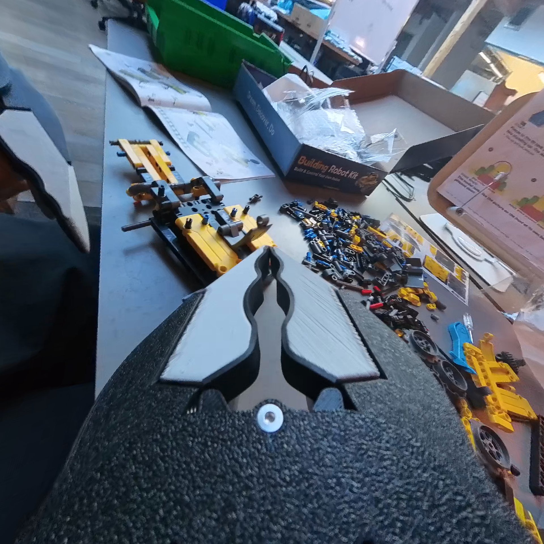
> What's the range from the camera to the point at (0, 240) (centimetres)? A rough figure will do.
Somewhere near 24 centimetres.
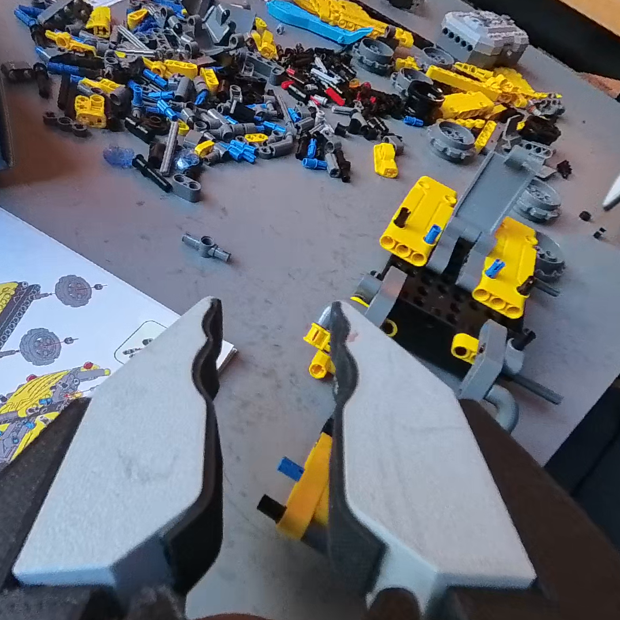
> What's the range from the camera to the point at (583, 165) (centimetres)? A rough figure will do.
Somewhere near 44 centimetres.
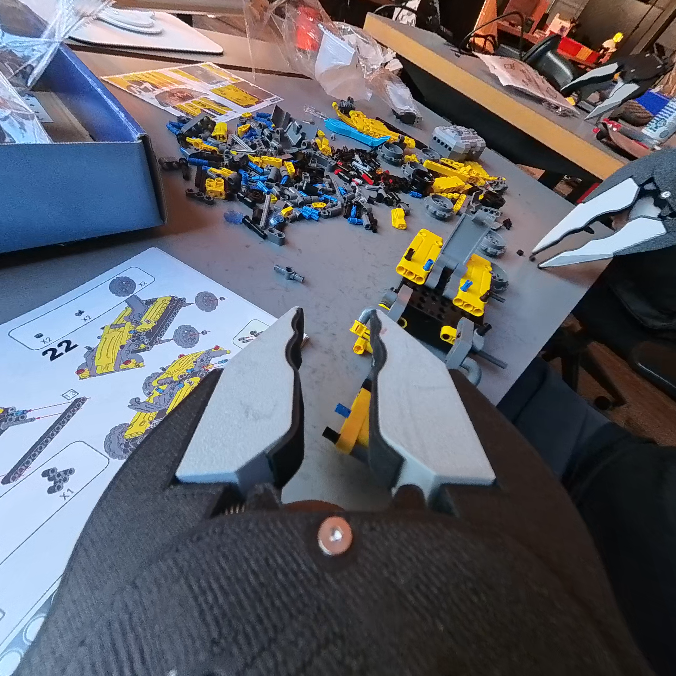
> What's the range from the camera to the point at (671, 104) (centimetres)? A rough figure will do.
Somewhere near 71 centimetres.
